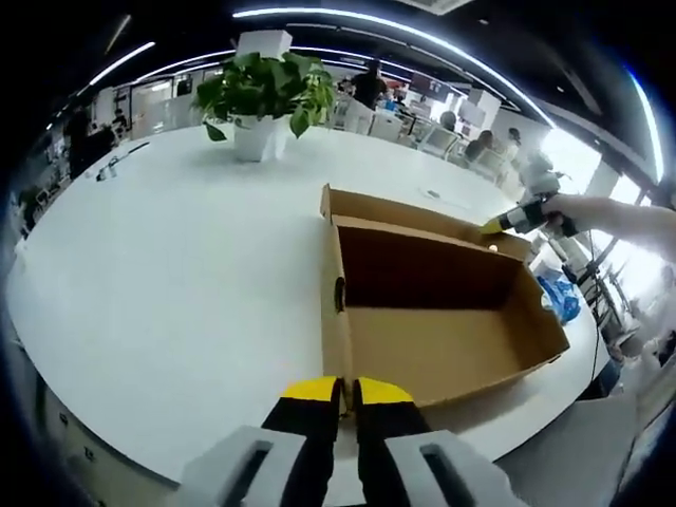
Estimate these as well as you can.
distance camera to the spot at (190, 139): 56.9 cm.
camera range to the white desk at (180, 274): 22.2 cm.
depth to the spot at (334, 256): 16.7 cm.
more remote of the spot at (322, 133) and the spot at (391, 417): The spot at (322, 133).
the spot at (417, 386)-to-spot at (490, 213) depth gap: 43.1 cm.
the spot at (336, 285) / the white desk at (180, 274) distance: 21.7 cm.
the spot at (336, 285) depth from viewpoint: 14.9 cm.
